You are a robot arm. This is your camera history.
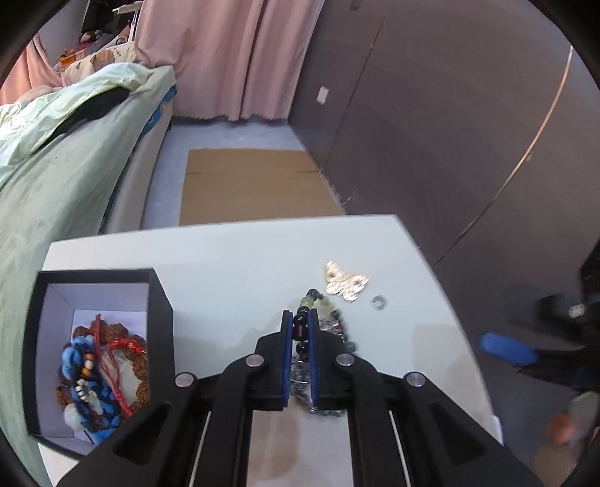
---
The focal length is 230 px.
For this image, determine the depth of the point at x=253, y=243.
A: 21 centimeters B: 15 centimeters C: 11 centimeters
A

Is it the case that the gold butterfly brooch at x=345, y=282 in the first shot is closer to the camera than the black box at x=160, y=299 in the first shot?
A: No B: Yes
A

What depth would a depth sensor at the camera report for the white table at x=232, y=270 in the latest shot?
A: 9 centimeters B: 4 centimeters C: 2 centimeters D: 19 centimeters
D

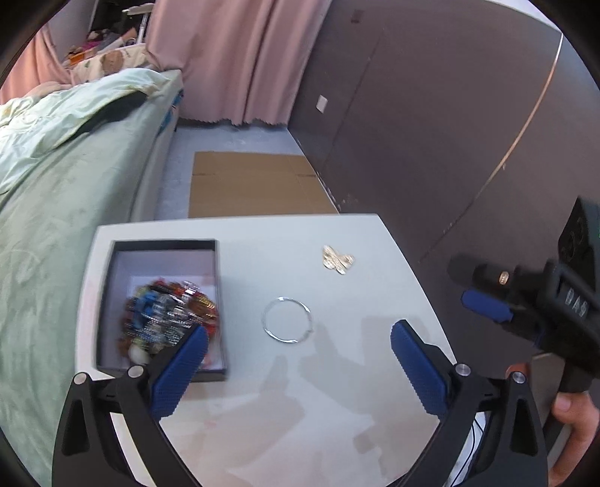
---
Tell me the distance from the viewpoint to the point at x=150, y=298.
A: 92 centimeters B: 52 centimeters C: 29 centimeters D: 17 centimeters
D

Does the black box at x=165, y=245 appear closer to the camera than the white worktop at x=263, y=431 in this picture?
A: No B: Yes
A

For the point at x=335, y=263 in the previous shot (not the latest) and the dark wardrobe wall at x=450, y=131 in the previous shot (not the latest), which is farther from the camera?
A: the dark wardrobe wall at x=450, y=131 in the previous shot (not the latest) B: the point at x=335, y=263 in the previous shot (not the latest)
A

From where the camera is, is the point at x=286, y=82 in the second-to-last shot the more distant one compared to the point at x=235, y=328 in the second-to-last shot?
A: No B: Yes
B

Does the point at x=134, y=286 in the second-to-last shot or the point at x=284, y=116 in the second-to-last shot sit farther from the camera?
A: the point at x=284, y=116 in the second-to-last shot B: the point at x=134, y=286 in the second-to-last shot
A

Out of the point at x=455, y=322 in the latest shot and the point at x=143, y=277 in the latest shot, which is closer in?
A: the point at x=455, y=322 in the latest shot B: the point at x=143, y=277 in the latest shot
B

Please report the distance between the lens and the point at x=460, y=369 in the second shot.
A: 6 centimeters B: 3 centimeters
A

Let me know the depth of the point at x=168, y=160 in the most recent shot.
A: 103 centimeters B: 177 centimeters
A

